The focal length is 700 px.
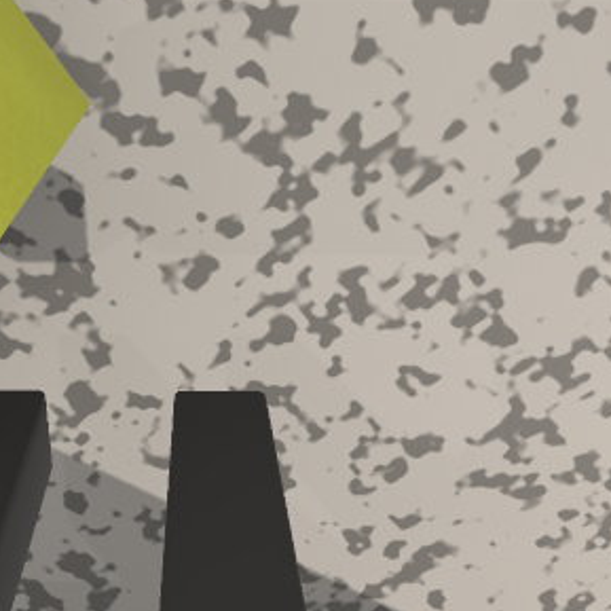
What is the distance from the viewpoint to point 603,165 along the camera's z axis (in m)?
0.09

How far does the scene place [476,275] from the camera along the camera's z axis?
3.84 inches

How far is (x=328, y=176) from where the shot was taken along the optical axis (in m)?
0.09

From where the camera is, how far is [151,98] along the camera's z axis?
0.262 feet

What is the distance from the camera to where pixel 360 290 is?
97mm

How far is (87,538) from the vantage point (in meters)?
0.11

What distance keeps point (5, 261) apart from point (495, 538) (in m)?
0.09

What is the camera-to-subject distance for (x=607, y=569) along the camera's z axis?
128 millimetres

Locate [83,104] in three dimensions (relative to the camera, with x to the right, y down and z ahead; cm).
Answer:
(-2.6, -2.3, 7.6)

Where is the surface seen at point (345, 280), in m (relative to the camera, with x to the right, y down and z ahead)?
(0.005, -0.004, 0.096)

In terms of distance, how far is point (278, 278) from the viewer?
9.4cm

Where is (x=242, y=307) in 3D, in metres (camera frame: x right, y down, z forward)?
(-0.009, 0.000, 0.096)

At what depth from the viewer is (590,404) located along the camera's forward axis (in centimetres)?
11.0
